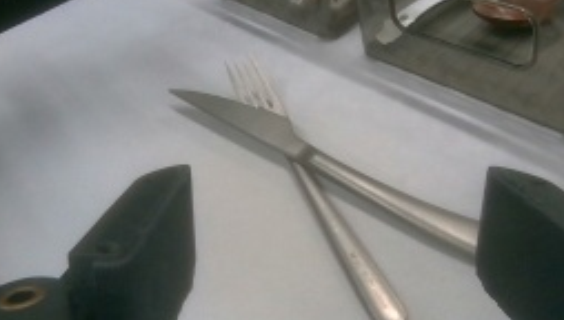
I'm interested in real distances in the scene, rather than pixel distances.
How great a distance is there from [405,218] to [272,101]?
0.127m

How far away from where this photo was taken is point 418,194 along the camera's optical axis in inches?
9.05

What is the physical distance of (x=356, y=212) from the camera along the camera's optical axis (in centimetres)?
23.1

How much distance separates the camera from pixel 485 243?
95 mm

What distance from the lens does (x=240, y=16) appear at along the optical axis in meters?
0.396

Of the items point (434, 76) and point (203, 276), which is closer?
point (203, 276)

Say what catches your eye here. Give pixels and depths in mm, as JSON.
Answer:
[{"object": "knife", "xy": [245, 123], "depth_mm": 282}]

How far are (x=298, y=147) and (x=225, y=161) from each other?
0.154 feet

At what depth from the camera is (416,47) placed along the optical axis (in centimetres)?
27.3

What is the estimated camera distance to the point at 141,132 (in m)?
0.319

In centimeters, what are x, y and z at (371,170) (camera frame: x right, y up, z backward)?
(4.6, -0.5, -24.8)

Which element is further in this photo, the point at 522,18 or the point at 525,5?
the point at 522,18

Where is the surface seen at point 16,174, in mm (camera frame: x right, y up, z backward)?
(-174, -10, -319)

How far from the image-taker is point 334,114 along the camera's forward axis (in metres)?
0.285

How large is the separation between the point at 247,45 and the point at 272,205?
0.527 ft

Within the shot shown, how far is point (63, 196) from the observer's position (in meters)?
0.292

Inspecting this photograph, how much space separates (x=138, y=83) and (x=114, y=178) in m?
0.099
